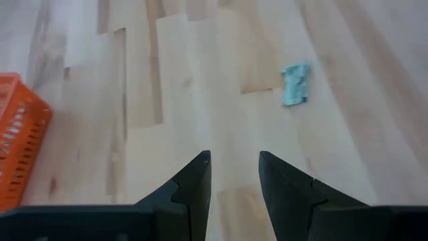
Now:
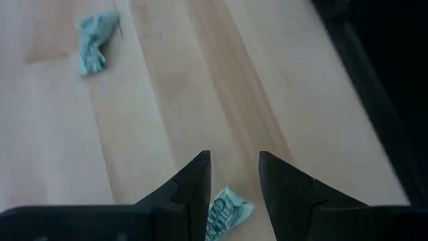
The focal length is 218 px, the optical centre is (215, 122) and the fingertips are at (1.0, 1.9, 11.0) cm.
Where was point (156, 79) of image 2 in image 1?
[345, 112]
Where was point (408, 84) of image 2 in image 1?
out of view
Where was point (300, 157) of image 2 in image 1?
out of view
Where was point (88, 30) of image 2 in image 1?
[296, 74]
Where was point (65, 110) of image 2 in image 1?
[274, 129]
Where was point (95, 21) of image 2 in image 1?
[301, 68]
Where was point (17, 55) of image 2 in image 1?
[234, 87]
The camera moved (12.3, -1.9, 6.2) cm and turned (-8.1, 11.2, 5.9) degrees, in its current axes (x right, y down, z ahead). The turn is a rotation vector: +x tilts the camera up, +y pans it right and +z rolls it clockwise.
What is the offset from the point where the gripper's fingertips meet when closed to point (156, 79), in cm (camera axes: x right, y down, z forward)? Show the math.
Same point in image 1: (345, 112)
Lens distortion: small
With the camera's turn undone = (345, 112) rotated by (8.1, -11.2, -5.9) degrees = (292, 73)
Disparity in x = 292 − 156 = 136 px
Pixels from centre = 292 − 215 = 77 px
Depth = (focal length × move right − pixels from centre × move ahead) / disparity = (218 × 12.3 − 77 × 6.2) / 136 = (2681.4 − 477.4) / 136 = 2204 / 136 = 16.2 cm
Right of the camera = (x − centre x) × depth / focal length = (156 − 215) × 16.2 / 218 = -4.4 cm
Down from the camera = (y − centre y) × depth / focal length = (79 − 122) × 16.2 / 218 = -3.2 cm
Offset = (right, down, depth) − fingertips = (-4.4, -3.2, 16.2) − (1.0, 1.9, 11.0) = (-5.4, -5.1, 5.2) cm
Between the fingers? no
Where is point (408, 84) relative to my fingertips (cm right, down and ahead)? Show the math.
Same point in image 1: out of view, so can't triangulate
Depth ≈ 15.5 cm
Right of the camera ≈ 13.9 cm
Down from the camera ≈ -2.8 cm
Offset = (right, down, depth) − fingertips = (13.9, -2.8, 15.5) − (1.0, 1.9, 11.0) = (12.9, -4.7, 4.5) cm
Between the fingers? no
